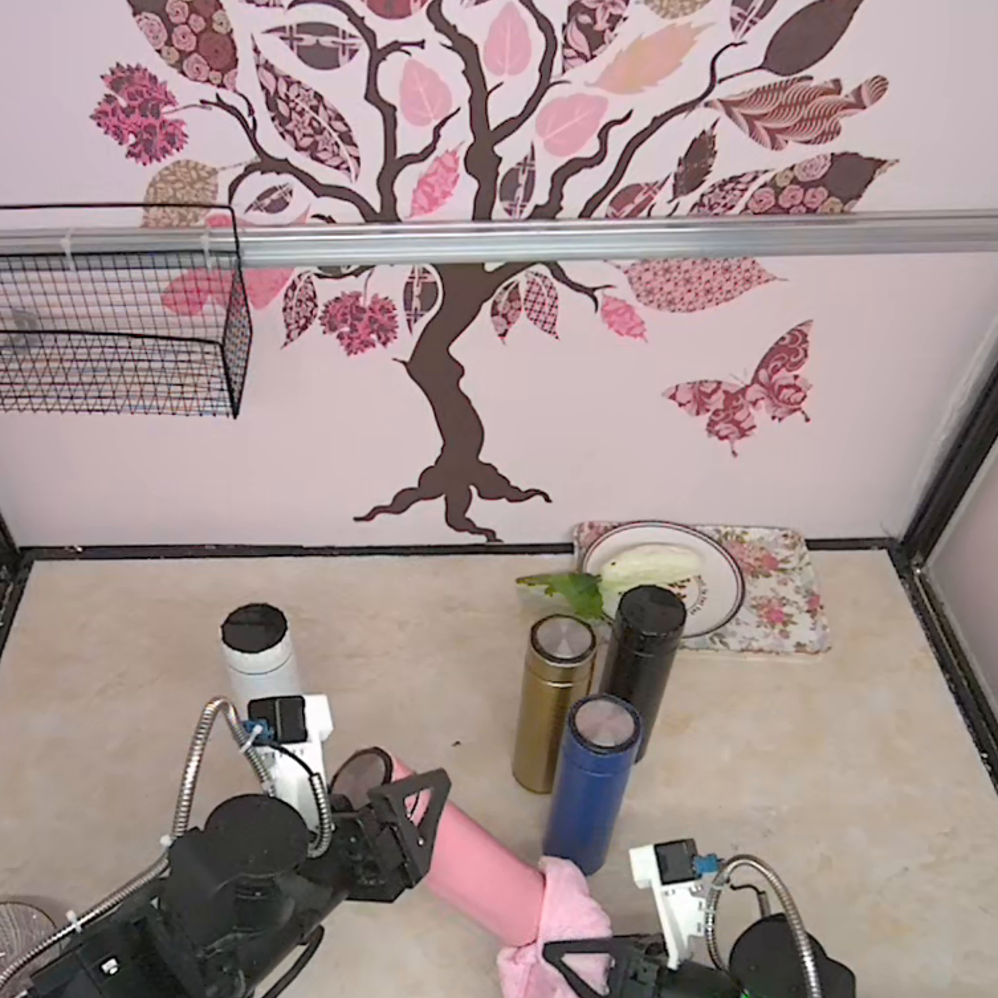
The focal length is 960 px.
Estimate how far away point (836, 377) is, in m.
1.125
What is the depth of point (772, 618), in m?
1.163
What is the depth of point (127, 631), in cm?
116.0
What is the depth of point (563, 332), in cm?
106.5
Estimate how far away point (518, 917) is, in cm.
75.5
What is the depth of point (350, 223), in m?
0.946
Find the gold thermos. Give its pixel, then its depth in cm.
(562, 652), 85.9 cm
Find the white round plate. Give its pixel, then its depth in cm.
(675, 555), 116.8 cm
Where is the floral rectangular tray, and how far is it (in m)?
(783, 611), 1.175 m
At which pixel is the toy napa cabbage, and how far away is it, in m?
(626, 567), 1.155 m
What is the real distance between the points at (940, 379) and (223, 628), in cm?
88.2
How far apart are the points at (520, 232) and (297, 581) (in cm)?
48.9
